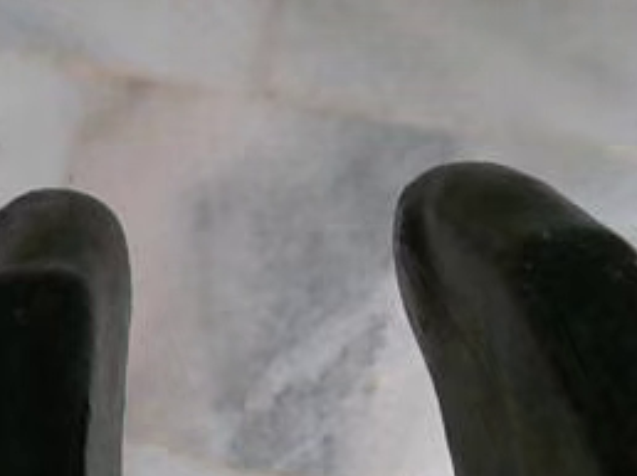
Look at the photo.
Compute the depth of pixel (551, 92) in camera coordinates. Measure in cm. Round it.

71 centimeters.

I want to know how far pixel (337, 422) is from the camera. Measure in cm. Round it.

67 centimeters.

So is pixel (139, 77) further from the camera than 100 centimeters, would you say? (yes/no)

No.

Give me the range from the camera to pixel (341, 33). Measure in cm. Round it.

72 centimeters.

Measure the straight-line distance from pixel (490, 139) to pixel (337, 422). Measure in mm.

220 millimeters.

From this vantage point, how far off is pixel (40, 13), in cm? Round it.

72 centimeters.

